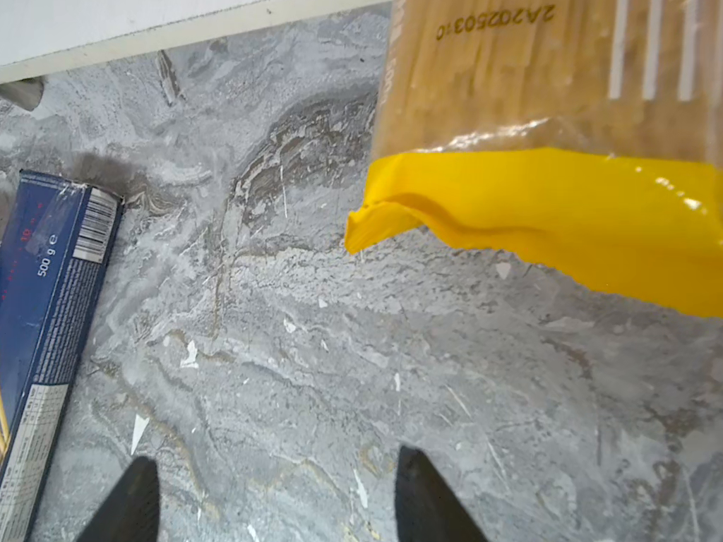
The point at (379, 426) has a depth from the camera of 20 cm.
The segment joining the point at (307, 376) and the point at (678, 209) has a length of 15 cm.
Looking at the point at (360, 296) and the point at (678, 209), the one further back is the point at (360, 296).
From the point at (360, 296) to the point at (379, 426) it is 5 cm.
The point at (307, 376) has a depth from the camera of 22 cm.
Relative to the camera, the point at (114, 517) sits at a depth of 7 cm.
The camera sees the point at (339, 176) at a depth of 23 cm.
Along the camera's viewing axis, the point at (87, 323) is 27 cm out.
